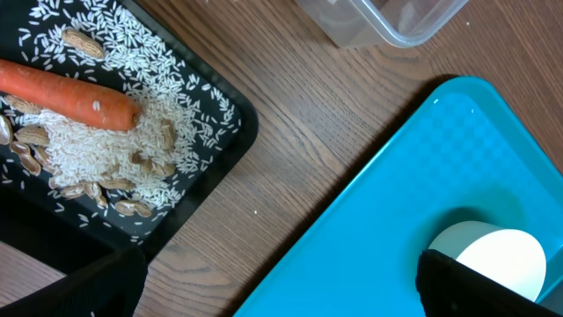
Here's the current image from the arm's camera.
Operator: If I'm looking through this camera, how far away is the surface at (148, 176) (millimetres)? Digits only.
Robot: 236
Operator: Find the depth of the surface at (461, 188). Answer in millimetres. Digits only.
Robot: 306
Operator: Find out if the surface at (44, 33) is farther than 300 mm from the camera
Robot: No
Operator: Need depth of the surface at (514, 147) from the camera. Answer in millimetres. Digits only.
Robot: 303
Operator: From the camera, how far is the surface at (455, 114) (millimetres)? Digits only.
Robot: 284
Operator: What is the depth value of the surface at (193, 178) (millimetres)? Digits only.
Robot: 250
